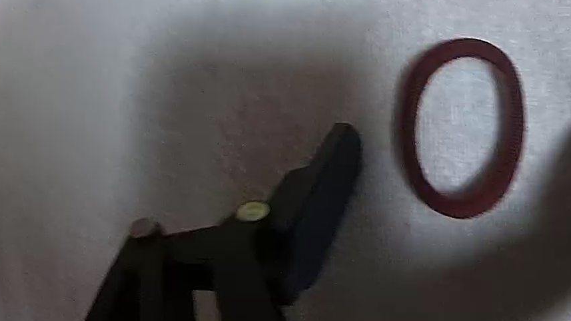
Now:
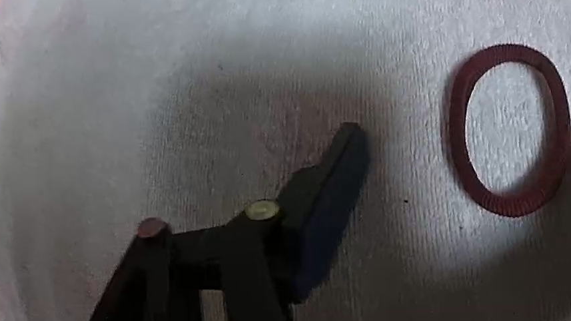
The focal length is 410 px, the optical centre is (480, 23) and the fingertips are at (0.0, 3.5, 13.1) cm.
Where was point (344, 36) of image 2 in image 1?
[305, 23]
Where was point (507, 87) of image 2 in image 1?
[464, 83]
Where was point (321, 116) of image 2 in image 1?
[277, 105]
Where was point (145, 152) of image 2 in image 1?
[108, 134]
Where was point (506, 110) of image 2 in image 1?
[461, 107]
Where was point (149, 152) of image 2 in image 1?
[112, 133]
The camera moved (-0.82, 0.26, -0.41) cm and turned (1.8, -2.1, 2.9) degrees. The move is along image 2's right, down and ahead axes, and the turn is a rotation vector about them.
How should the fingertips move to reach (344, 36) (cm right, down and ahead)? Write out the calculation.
Match in image 1: (305, 23)
Lens distortion: too large to triangulate
Estimated depth ≈ 14.9 cm
Right of the camera ≈ -5.2 cm
Down from the camera ≈ 0.5 cm
From the fingertips = (right, down, depth) − fingertips = (-5.2, 0.5, 14.9) − (0.0, 3.5, 13.1) = (-5.2, -3.0, 1.8) cm
Between the fingers? no
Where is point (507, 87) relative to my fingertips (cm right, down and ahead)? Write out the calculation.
Match in image 1: (464, 83)
Lens distortion: small
Corrected for the turn = (464, 83) rotated by (-1.8, 2.1, -2.9) degrees = (482, 97)
Shift in x = 482 − 507 = -25 px
Pixels from centre = 482 − 480 = 2 px
Depth = (focal length × move right − pixels from centre × move ahead) / shift = (410 × (-0.82) − 2 × (-0.41)) / (-25) = (-336.2 − (-0.82)) / (-25) = -335.38 / (-25) = 13.4 cm
Right of the camera = (x − centre x) × depth / focal length = (507 − 480) × 13.4 / 410 = 0.9 cm
Down from the camera = (y − centre y) × depth / focal length = (87 − 23) × 13.4 / 410 = 2.1 cm
From the fingertips = (right, down, depth) − fingertips = (0.9, 2.1, 13.4) − (0.0, 3.5, 13.1) = (0.9, -1.4, 0.3) cm
Between the fingers? maybe
